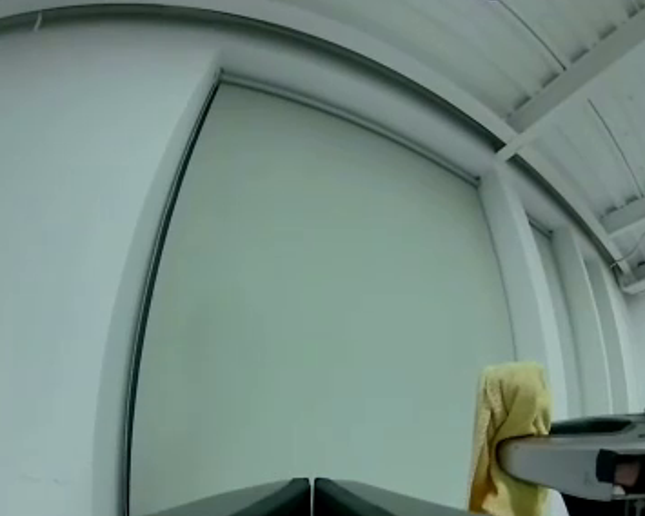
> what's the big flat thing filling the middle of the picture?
a pale, greenish window panel
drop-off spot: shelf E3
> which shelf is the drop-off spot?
the drop-off spot is shelf E3.
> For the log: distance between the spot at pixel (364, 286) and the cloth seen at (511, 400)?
820mm
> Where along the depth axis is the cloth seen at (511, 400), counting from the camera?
144mm
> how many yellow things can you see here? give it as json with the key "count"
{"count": 1}
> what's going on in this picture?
a wrist camera looks up at a big pale window panel in a white wall, with a gripper holding a yellow cloth at the lower right.
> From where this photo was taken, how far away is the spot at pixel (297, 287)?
850mm
